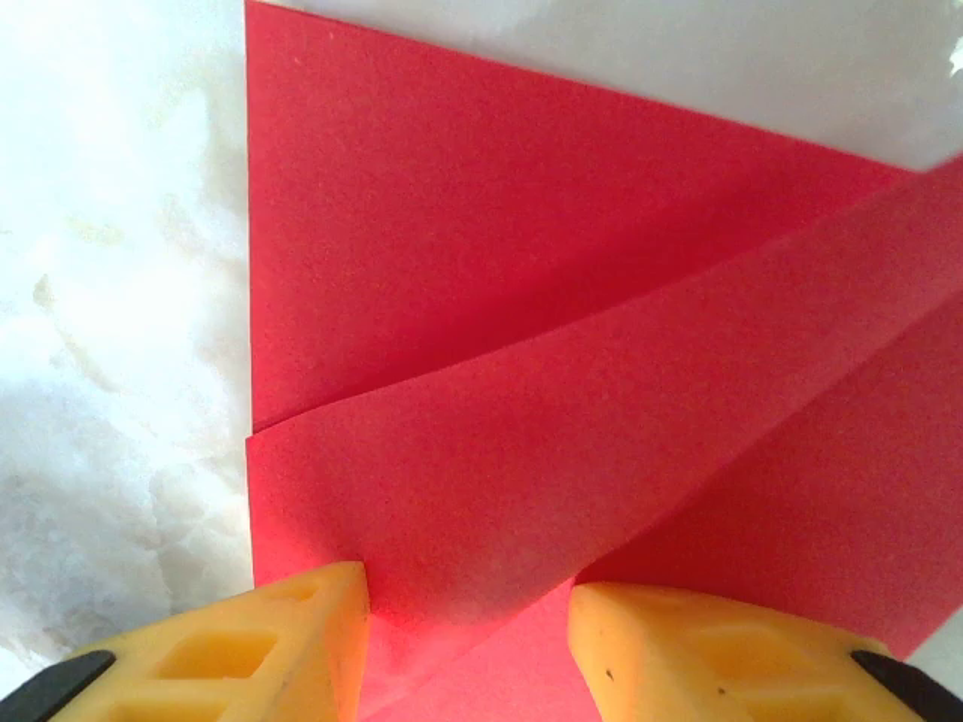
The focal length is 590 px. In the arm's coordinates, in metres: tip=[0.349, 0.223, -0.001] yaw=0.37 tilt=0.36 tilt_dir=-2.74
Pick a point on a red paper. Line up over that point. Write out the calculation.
Red paper: at (539, 309)
Where the gripper would land: (486, 590)
Offset right in the picture: about 0.007 m
Offset up in the picture: about 0.049 m
Picture right, in the arm's axes = (cos(yaw), sin(yaw)) = (cos(0.37), sin(0.37)) = (0.932, 0.362)
Picture up, in the arm's axes = (-sin(yaw), cos(yaw)) = (-0.362, 0.932)
Move = offset right * picture right + offset up * picture up = 0.007 * (0.932, 0.362) + 0.049 * (-0.362, 0.932) = (-0.011, 0.048) m
Goal = tip + move = (0.349, 0.223) + (-0.011, 0.048) = (0.338, 0.271) m
Distance to move = sqrt((-0.011)^2 + 0.048^2) = 0.049 m
Lined up before moving (within 0.02 m)? 0.049 >= 0.02, so no
